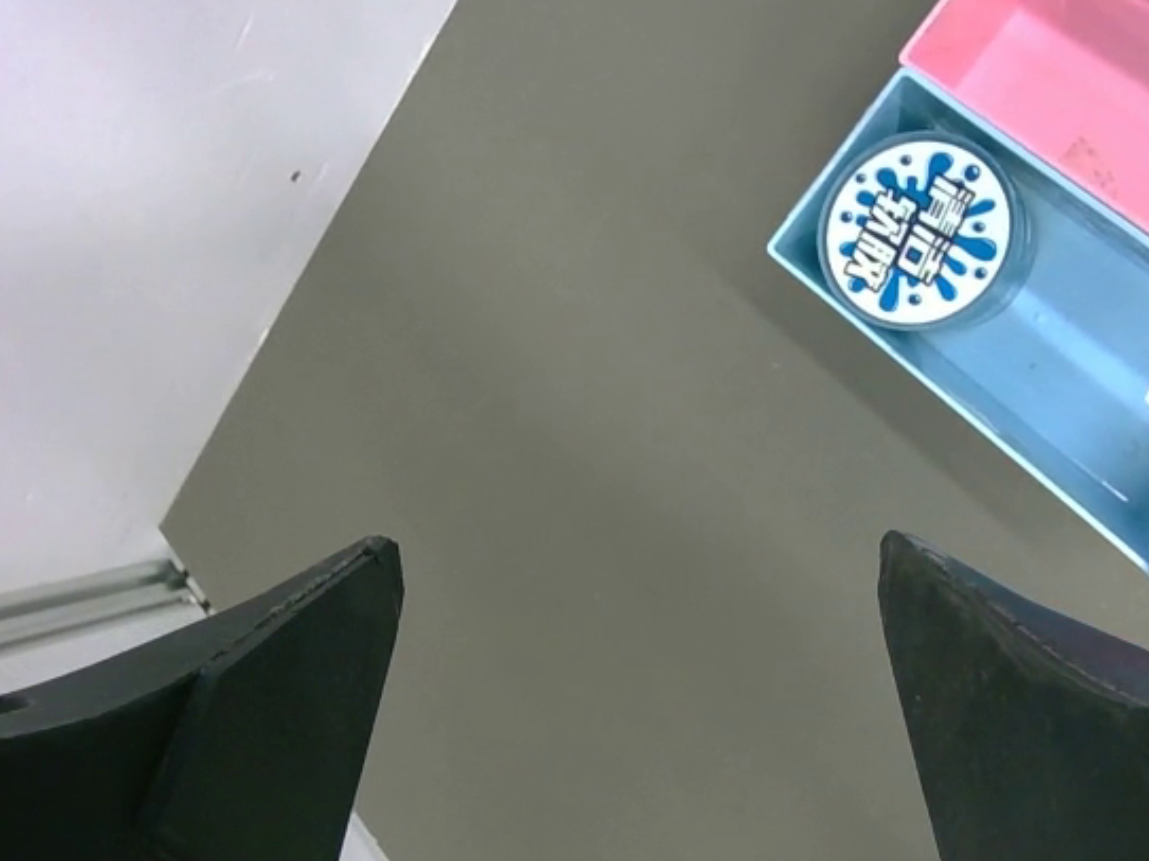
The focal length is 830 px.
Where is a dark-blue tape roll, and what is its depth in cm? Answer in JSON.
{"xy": [918, 234], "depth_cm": 27.0}
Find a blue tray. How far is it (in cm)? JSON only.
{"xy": [1097, 395], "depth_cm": 31.0}
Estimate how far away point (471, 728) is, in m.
0.471
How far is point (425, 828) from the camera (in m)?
0.495
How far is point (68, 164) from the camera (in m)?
0.357
